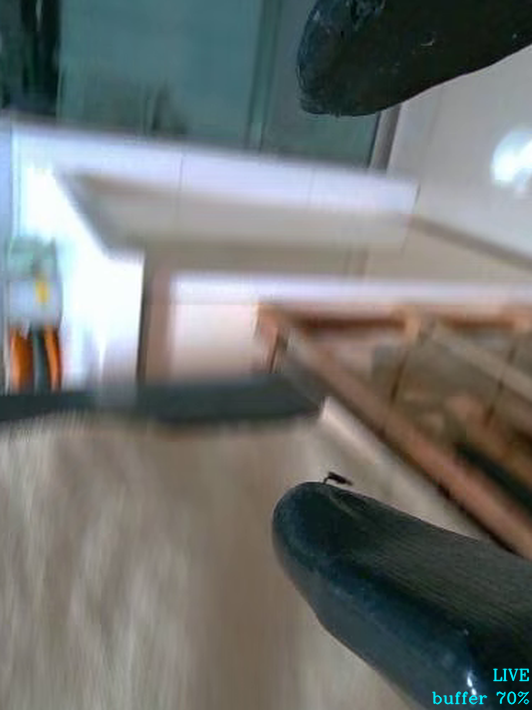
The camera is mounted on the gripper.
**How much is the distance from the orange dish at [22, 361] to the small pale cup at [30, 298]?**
About 3.8 inches, straight-line.

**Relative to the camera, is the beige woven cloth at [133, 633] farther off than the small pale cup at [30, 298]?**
No

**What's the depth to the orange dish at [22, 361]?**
It's about 33.1 inches away.

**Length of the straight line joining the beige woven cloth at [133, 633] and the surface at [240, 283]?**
Around 17.2 inches.

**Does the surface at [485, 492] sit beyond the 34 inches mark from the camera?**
No

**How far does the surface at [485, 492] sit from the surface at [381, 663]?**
That's roughly 12.5 inches.

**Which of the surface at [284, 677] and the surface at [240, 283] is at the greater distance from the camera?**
Farther: the surface at [240, 283]

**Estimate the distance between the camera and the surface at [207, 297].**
The surface at [207, 297] sits about 24.0 inches away.

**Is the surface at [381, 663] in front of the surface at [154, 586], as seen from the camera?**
Yes

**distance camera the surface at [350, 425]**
Looks like 16.6 inches.

